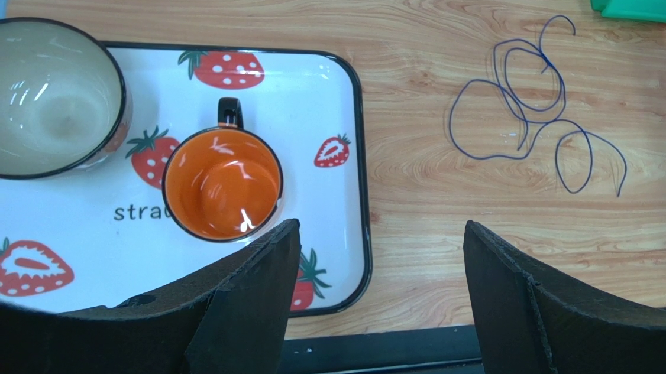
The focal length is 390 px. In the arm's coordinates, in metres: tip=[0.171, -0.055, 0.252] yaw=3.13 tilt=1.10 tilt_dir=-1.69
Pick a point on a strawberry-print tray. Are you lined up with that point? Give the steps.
Strawberry-print tray: pixel (98, 247)
Where the gripper would land, going straight down: (330, 252)
Gap right in the picture: about -0.205 m
Gap up in the picture: about -0.001 m
Picture right, in the arm's axes = (cos(yaw), sin(yaw)) = (cos(3.13), sin(3.13)) = (-1.000, 0.012)
Picture up, in the arm's axes = (-sin(yaw), cos(yaw)) = (-0.012, -1.000)
Move = gap right * picture right + gap up * picture up = -0.205 * (-1.000, 0.012) + (-0.001) * (-0.012, -1.000) = (0.205, -0.001) m
New position = tip + move = (0.171, -0.055) + (0.205, -0.001) = (0.376, -0.056) m
Length of the move = sqrt(0.205^2 + (-0.001)^2) = 0.205 m
Lined up (within 0.02 m)? 0.205 >= 0.02, so no
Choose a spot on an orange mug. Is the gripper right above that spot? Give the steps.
Orange mug: pixel (222, 175)
Where the gripper would land, going straight down: (330, 252)
Gap right in the picture: about -0.106 m
Gap up in the picture: about 0.069 m
Picture right, in the arm's axes = (cos(yaw), sin(yaw)) = (cos(3.13), sin(3.13)) = (-1.000, 0.012)
Picture up, in the arm's axes = (-sin(yaw), cos(yaw)) = (-0.012, -1.000)
Move = gap right * picture right + gap up * picture up = -0.106 * (-1.000, 0.012) + 0.069 * (-0.012, -1.000) = (0.105, -0.070) m
New position = tip + move = (0.171, -0.055) + (0.105, -0.070) = (0.276, -0.125) m
Length of the move = sqrt(0.105^2 + (-0.070)^2) = 0.126 m
Lined up (within 0.02 m)? 0.126 >= 0.02, so no
